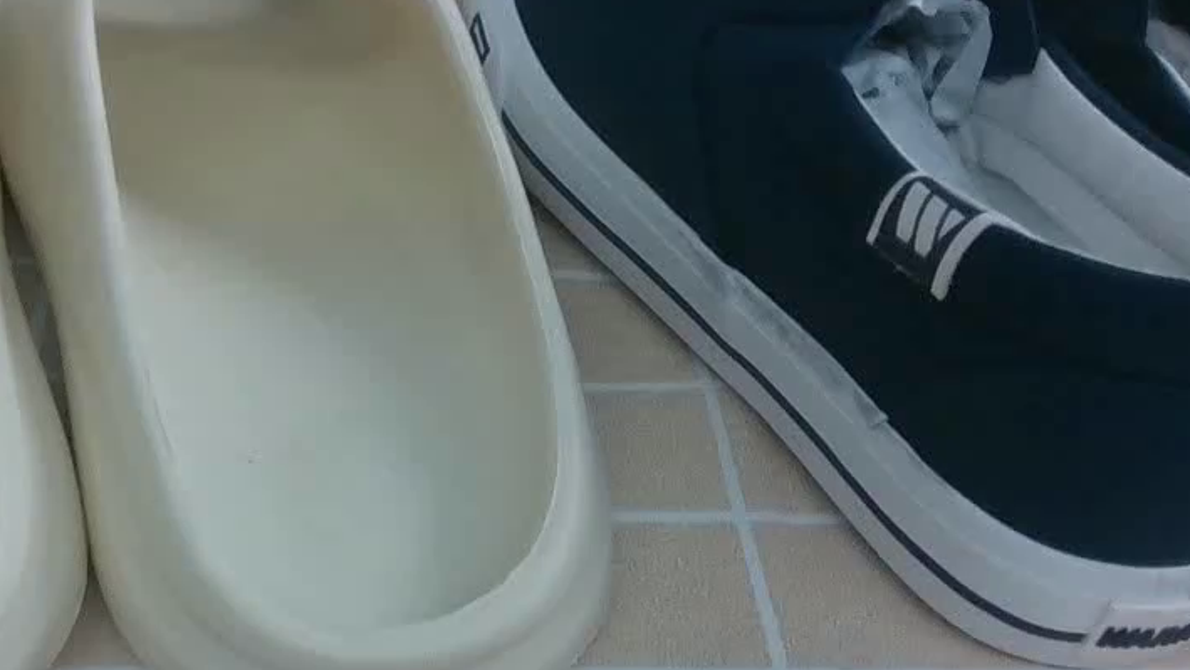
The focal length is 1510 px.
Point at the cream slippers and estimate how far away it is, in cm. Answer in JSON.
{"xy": [314, 402], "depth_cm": 38.9}
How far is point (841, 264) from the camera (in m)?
0.353
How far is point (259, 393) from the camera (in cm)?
38.8
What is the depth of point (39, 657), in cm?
33.0
